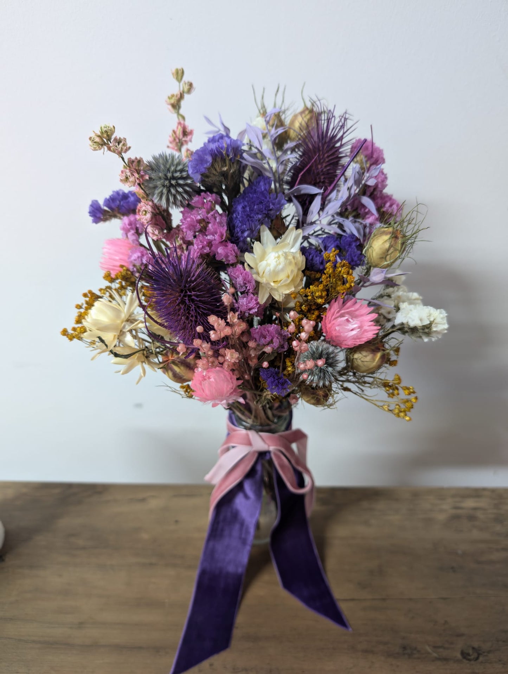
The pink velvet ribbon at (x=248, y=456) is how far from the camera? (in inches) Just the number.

16.2

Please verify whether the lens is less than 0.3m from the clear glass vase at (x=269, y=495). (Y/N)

N.

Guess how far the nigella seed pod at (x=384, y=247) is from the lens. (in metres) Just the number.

0.316

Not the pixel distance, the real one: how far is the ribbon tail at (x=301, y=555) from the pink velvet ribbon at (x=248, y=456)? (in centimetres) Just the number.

8.7

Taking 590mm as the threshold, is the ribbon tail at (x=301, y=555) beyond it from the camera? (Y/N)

N.

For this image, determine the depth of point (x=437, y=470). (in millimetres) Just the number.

551

